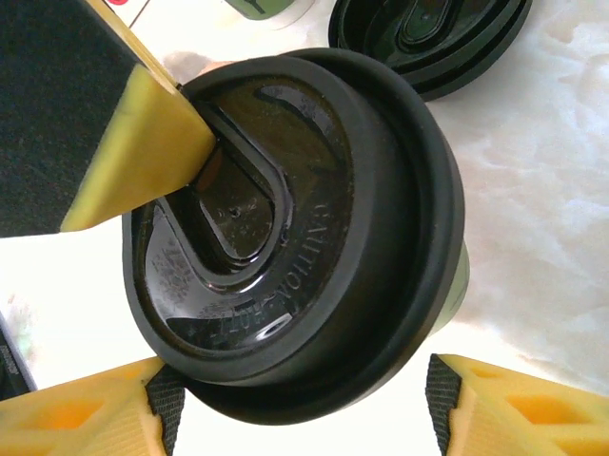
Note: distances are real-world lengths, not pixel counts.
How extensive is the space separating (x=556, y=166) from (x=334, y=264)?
137 millimetres

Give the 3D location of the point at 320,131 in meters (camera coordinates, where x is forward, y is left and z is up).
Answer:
(0.077, -0.003, 0.021)

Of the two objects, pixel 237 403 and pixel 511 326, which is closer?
pixel 237 403

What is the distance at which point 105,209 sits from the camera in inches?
2.75

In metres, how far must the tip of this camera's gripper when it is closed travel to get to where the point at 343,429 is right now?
0.10

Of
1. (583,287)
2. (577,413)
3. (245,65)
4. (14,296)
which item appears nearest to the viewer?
(577,413)

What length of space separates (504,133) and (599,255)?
64mm

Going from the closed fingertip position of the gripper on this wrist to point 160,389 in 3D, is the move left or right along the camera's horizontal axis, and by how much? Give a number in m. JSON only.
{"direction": "left", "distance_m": 0.032}

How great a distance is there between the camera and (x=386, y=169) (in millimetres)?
69

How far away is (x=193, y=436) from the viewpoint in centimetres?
22.3

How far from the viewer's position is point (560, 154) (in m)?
0.15

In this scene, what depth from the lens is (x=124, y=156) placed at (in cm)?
6.4

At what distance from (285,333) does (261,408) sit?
24mm

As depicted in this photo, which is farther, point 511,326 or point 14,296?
point 14,296

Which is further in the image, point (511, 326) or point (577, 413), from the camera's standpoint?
point (511, 326)

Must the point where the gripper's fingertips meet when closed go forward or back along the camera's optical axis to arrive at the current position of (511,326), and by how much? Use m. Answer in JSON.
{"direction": "forward", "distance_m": 0.058}

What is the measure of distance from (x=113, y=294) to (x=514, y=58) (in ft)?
1.00

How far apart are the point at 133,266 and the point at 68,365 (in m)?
0.28

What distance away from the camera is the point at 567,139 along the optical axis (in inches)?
6.10

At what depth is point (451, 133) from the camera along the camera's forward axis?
18.1cm

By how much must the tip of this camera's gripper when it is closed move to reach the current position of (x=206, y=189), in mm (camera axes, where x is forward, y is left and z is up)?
(2, 25, 46)

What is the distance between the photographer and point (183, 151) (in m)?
0.08

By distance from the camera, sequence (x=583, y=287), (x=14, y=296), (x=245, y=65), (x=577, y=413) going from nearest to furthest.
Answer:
(x=577, y=413)
(x=245, y=65)
(x=583, y=287)
(x=14, y=296)

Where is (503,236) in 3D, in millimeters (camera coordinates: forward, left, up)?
(160, -86, -2)

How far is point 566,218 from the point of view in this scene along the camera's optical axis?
0.15m

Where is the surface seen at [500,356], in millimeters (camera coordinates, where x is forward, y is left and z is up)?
(152, -80, -51)
